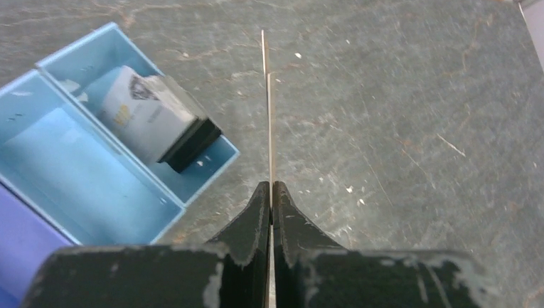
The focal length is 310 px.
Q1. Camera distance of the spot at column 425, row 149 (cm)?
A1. ~49.4 centimeters

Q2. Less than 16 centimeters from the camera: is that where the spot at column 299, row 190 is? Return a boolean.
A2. false

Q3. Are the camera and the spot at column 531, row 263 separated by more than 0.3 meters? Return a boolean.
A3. true

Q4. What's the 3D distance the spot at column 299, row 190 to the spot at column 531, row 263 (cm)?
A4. ~46.9 centimeters

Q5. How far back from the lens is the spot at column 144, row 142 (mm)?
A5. ~309 millimeters

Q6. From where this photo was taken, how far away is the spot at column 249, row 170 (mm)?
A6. ~377 millimeters

